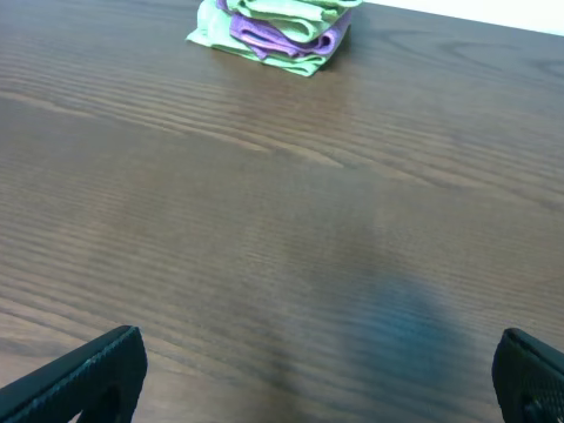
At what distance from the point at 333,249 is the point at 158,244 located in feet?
0.382

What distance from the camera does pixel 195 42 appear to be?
43.8cm

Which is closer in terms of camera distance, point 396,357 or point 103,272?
point 396,357

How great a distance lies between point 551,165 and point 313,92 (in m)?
0.232

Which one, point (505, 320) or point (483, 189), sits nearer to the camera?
point (505, 320)

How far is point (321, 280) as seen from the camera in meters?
0.244

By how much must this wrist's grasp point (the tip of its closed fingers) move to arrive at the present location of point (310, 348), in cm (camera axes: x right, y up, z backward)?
(0.9, -4.4, -12.1)

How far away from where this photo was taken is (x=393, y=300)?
234 millimetres

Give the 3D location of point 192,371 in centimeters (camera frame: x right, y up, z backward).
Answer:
(-4.7, -8.6, -20.8)

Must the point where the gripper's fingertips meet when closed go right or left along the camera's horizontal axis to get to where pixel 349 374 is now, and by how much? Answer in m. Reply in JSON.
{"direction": "right", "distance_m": 0.029}

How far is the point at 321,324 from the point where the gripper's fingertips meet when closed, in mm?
134

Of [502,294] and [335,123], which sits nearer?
[502,294]

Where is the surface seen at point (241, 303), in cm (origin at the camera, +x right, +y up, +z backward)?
(-2.4, -5.6, -23.3)

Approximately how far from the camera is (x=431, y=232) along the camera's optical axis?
269 mm

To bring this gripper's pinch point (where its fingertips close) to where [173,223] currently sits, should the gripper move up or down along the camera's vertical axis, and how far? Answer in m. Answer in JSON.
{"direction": "up", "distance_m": 0.025}

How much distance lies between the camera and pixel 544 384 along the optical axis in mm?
70

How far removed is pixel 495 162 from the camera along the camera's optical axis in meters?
0.319

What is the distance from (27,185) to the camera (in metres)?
0.294

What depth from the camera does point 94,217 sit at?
27.4cm

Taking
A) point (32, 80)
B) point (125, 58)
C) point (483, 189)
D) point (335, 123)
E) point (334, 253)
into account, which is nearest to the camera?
point (334, 253)

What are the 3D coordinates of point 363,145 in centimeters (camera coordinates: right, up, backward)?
(7.2, 5.8, -33.0)

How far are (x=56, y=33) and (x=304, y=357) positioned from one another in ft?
1.452

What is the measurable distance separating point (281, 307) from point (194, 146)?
16.2 cm

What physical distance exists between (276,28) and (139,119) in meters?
0.150

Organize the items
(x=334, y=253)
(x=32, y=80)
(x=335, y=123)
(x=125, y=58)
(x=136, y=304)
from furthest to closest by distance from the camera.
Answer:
(x=125, y=58) > (x=32, y=80) > (x=335, y=123) > (x=334, y=253) > (x=136, y=304)

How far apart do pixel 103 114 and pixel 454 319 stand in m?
0.326

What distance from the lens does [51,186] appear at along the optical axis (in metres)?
0.293
